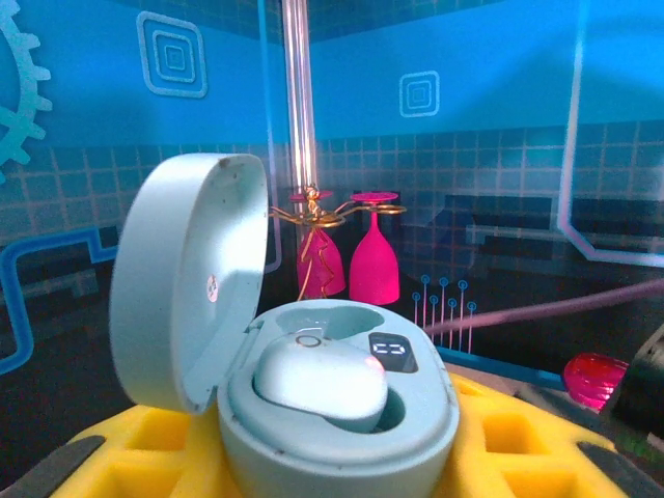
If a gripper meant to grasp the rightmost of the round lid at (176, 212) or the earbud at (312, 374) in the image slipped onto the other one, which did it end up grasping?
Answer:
the round lid
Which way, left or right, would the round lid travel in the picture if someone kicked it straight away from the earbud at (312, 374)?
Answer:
left
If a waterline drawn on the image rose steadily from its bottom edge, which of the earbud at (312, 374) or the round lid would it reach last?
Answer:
the round lid
